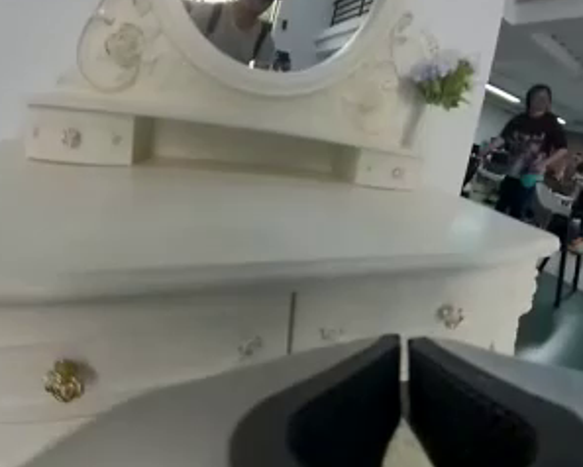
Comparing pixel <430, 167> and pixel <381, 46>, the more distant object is pixel <430, 167>.
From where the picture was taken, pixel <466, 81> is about 57.9 cm away.
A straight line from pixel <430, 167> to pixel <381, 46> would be 36.0 cm long.
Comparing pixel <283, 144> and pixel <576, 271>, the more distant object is pixel <576, 271>.
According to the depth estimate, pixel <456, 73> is 56.1 cm from the camera.
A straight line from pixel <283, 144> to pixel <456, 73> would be 44.6 cm long.
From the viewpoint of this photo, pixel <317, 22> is 53.2 cm away.
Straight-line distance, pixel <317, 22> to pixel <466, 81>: 39.4 cm.
